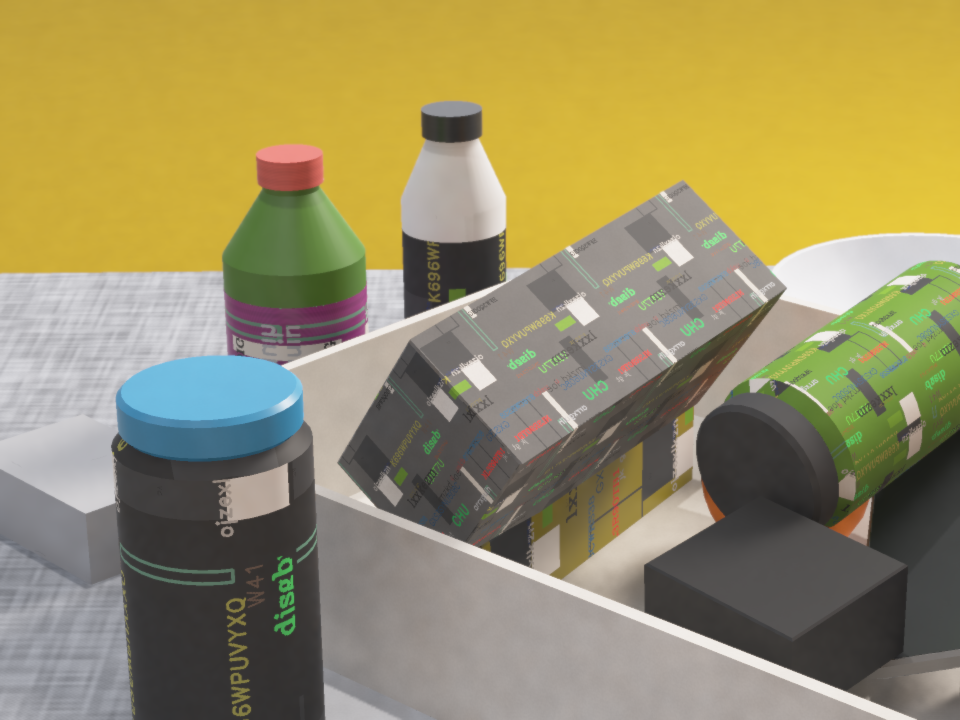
**Question:** What's the camera depth reading for the surface at [463, 67]?
**Answer:** About 4.391 m.

**Question:** What depth would a depth sensor at the camera report for the surface at [921, 686]?
**Answer:** About 0.883 m.

**Question:** Depth of the jar at [218, 542] from the viewer?
**Answer:** About 0.782 m.

